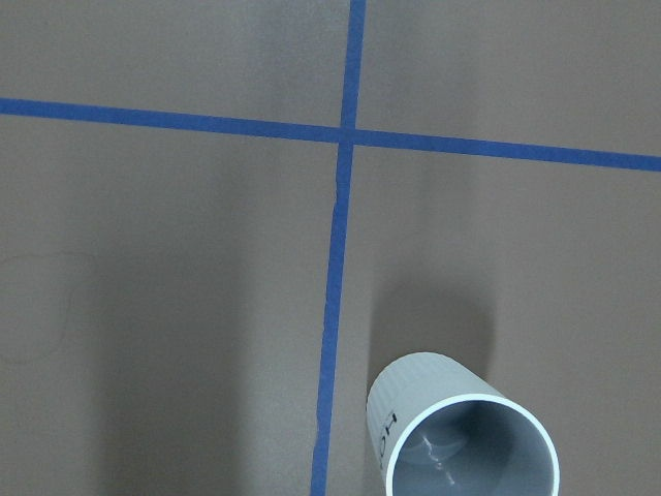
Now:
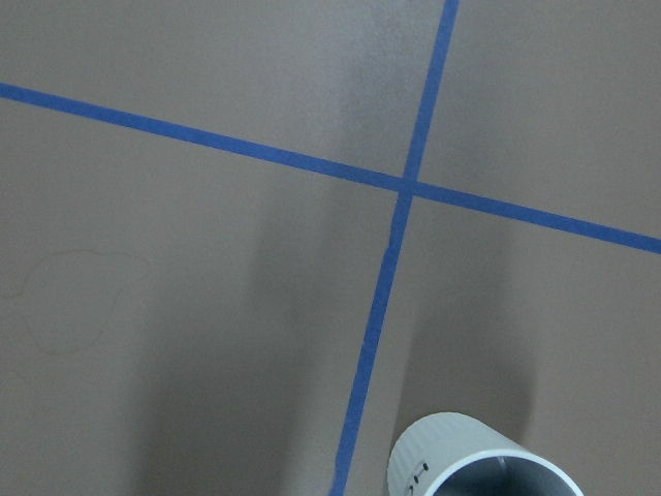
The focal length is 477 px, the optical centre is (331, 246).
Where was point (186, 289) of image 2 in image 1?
[139, 278]
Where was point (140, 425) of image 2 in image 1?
[122, 415]
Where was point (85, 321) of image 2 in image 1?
[43, 327]
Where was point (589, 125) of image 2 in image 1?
[526, 40]
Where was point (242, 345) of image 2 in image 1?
[206, 323]
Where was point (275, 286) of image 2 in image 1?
[228, 260]
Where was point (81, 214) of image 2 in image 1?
[11, 219]
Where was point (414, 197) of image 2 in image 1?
[355, 146]
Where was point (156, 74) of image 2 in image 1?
[56, 53]
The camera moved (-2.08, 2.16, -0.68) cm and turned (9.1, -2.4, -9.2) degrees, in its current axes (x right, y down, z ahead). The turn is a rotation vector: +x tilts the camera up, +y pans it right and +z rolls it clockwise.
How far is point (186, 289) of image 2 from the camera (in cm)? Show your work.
Match in image 1: (139, 278)
Lens distortion: small
With the camera's turn undone = (139, 278) rotated by (-9.1, 2.4, 9.2) degrees = (150, 324)
Parallax in x = 150 - 186 = -36 px
Pixels from centre = 150 - 331 = -181 px
Depth = (focal length · move right - pixels from centre · move ahead) / parallax = (477 · (-2.08) - (-181) · (-0.68)) / (-36) = (-992.16 - 123.08) / (-36) = -1115.24 / (-36) = 31.0 cm
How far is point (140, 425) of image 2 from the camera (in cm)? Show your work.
Match in image 1: (122, 415)
Lens distortion: small
With the camera's turn undone = (122, 415) rotated by (-9.1, 2.4, 9.2) degrees = (101, 465)
Parallax in y = 465 - 425 = 40 px
Pixels from centre = 465 - 246 = 219 px
Depth = (focal length · move down - pixels from centre · move ahead) / parallax = (477 · 2.16 - 219 · (-0.68)) / 40 = (1030.32 - (-148.92)) / 40 = 1179.24 / 40 = 29.5 cm
